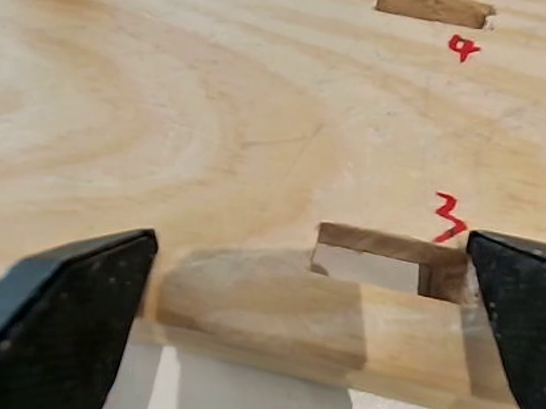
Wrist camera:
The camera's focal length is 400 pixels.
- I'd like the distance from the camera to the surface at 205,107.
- approximately 13.0 centimetres
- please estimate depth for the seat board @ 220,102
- approximately 13.1 centimetres
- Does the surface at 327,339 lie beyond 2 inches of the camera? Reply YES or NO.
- YES
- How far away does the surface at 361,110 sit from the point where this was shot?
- approximately 12.6 centimetres
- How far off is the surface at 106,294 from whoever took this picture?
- approximately 8.2 centimetres
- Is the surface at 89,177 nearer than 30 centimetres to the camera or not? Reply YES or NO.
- YES
